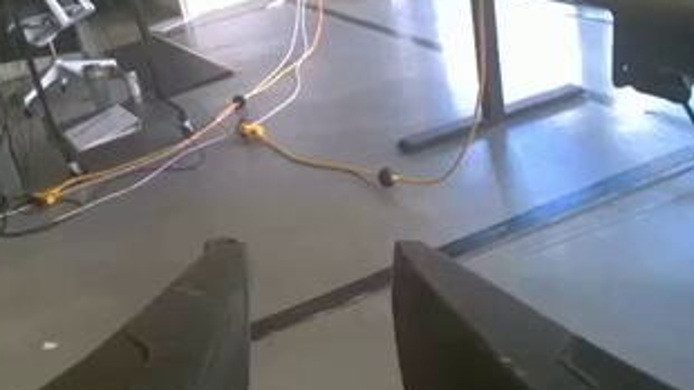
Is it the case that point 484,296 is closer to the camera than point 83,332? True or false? true
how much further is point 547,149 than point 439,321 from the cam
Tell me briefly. 2.46 m farther.
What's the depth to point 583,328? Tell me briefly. It's about 1.71 m away.
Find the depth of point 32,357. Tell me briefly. Estimated at 1.87 m.
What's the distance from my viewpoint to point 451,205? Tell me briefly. Looks like 2.29 m.
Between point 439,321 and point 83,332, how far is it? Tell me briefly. roughly 2.04 m
